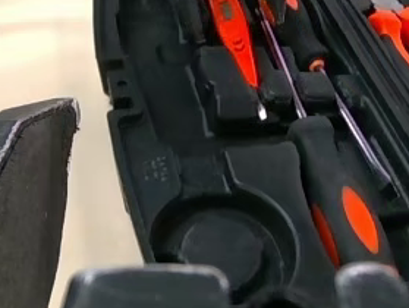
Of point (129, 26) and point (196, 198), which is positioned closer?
point (196, 198)

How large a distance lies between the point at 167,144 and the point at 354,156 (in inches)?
3.52

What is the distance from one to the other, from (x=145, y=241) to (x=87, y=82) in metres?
0.12

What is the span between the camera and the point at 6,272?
0.07m

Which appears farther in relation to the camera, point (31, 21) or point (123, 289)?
point (31, 21)

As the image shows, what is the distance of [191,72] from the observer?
310 millimetres

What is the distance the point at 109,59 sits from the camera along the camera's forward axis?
0.922 ft

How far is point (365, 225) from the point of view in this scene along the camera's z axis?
0.786 ft

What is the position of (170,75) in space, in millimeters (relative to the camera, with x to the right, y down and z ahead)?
(-17, -42, 305)

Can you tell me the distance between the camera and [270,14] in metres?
0.34

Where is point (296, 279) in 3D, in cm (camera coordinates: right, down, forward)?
(3.5, 4.6, 21.9)

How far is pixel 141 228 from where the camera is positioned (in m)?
0.23

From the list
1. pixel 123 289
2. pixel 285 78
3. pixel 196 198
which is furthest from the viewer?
pixel 285 78

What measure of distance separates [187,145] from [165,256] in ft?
0.20

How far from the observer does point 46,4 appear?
0.34 meters

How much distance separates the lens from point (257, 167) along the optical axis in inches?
9.99

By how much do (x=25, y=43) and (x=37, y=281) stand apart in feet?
0.87

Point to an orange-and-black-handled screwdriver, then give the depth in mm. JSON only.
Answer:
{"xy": [340, 201], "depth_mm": 245}
